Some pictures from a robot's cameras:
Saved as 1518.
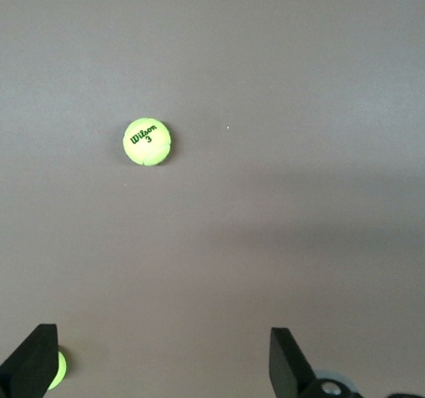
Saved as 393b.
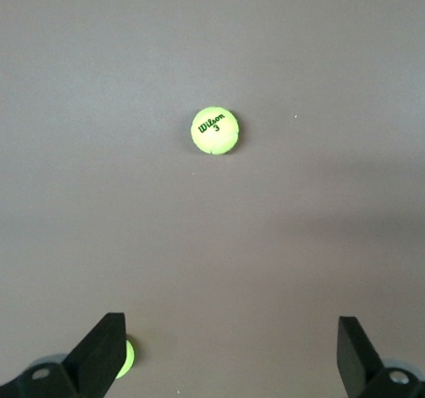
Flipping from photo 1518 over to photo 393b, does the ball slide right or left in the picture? Right.
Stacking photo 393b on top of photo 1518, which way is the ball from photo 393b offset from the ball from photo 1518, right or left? Right.
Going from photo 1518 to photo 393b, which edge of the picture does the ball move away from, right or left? Left.
